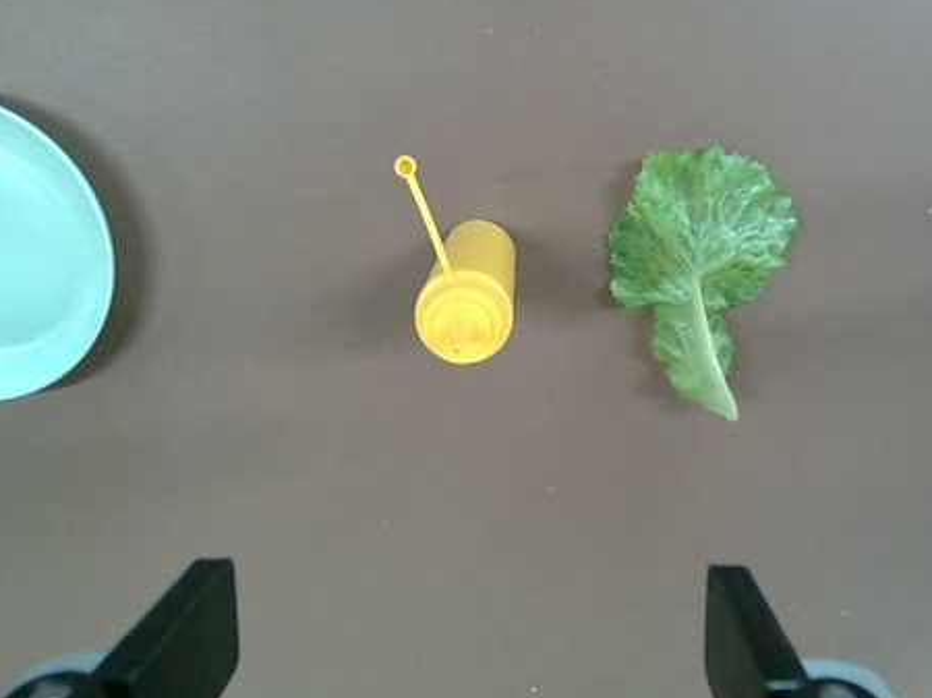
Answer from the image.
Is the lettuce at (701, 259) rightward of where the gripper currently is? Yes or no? yes
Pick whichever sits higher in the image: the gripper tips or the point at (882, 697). the gripper tips
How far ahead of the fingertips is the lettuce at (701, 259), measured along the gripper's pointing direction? 34.4 cm
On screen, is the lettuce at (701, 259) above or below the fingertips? above
